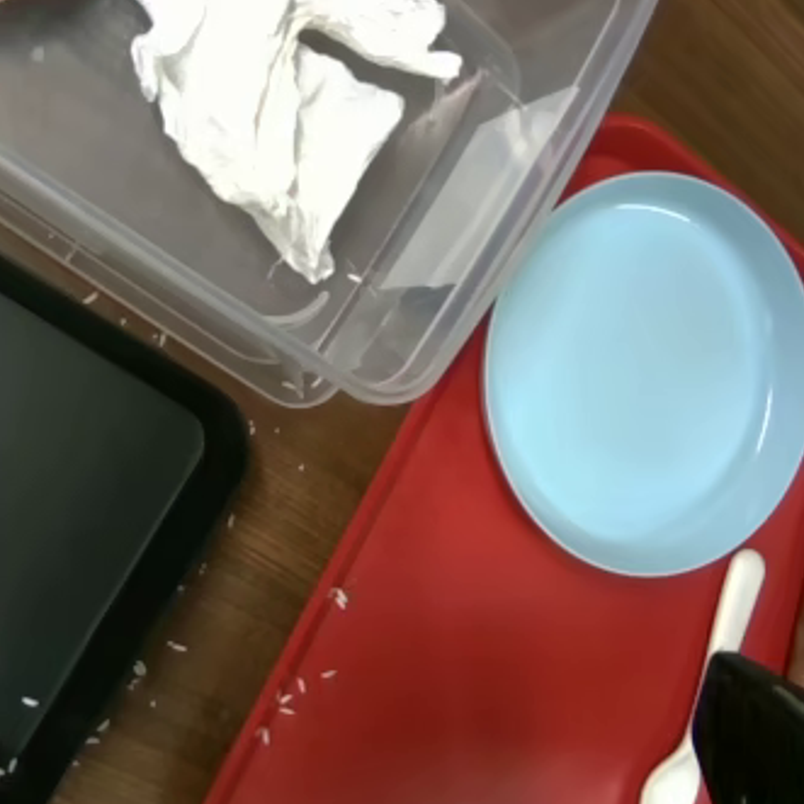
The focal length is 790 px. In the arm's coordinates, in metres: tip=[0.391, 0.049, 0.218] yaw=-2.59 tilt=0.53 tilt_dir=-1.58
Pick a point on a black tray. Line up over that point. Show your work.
Black tray: pixel (103, 465)
Going straight down, the gripper lands at: (148, 490)
Gap right in the picture ≈ -0.018 m
Gap up in the picture ≈ 0.011 m
Picture right, in the arm's axes = (cos(yaw), sin(yaw)) = (cos(-2.59), sin(-2.59)) = (-0.852, -0.524)
Picture up, in the arm's axes = (-sin(yaw), cos(yaw)) = (0.524, -0.852)
Move = gap right × picture right + gap up × picture up = -0.018 × (-0.852, -0.524) + 0.011 × (0.524, -0.852) = (0.021, 0.000) m
Goal = tip + move = (0.391, 0.049) + (0.021, 0.000) = (0.412, 0.049) m
Length of the move = √(0.021² + 0.000²) = 0.021 m
Lined up already (within 0.02 m)? 0.021 ≥ 0.02, so no
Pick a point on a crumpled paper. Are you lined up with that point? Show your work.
Crumpled paper: pixel (282, 86)
Going straight down, the gripper lands at: (148, 490)
Gap right in the picture ≈ 0.044 m
Gap up in the picture ≈ 0.151 m
Picture right, in the arm's axes = (cos(yaw), sin(yaw)) = (cos(-2.59), sin(-2.59)) = (-0.852, -0.524)
Picture up, in the arm's axes = (-sin(yaw), cos(yaw)) = (0.524, -0.852)
Move = gap right × picture right + gap up × picture up = 0.044 × (-0.852, -0.524) + 0.151 × (0.524, -0.852) = (0.042, -0.152) m
Goal = tip + move = (0.391, 0.049) + (0.042, -0.152) = (0.433, -0.103) m
Length of the move = √(0.042² + (-0.152)²) = 0.158 m
Lined up (within 0.02 m)? 0.158 ≥ 0.02, so no
